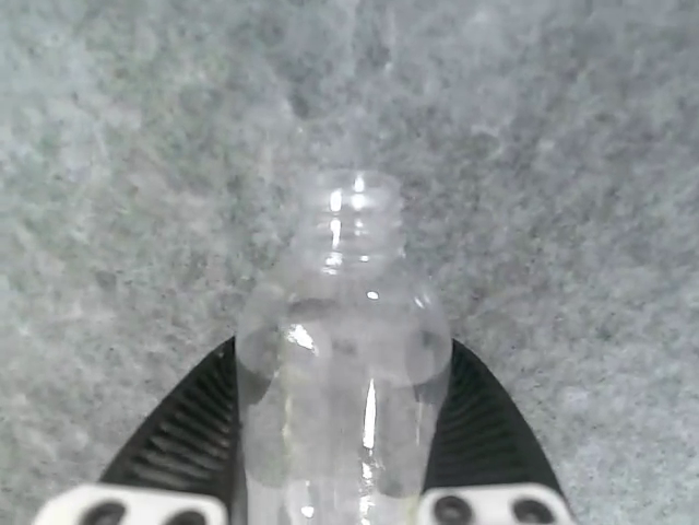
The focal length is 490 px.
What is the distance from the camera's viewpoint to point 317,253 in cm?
10.5

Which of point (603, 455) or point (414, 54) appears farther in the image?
point (603, 455)

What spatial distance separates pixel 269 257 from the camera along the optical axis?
109 millimetres

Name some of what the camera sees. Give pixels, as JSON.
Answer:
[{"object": "clear bottle", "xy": [344, 415]}]

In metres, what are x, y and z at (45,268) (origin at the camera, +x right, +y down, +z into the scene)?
(-0.070, 0.001, 0.110)

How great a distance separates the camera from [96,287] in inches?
4.41

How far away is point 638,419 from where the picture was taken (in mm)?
134

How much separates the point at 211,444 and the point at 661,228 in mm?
106

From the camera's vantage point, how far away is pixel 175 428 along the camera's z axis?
90 millimetres

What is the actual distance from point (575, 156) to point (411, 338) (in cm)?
5.2

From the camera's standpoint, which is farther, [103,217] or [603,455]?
[603,455]

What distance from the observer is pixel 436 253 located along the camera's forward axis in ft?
0.368

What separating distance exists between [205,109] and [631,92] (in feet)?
0.282

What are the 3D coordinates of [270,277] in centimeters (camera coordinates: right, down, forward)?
(-2.0, 0.3, 10.9)

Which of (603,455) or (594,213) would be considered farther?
(603,455)

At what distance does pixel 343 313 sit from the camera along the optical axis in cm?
10.8

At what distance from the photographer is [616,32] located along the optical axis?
96 millimetres

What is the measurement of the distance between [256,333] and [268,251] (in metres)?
0.018
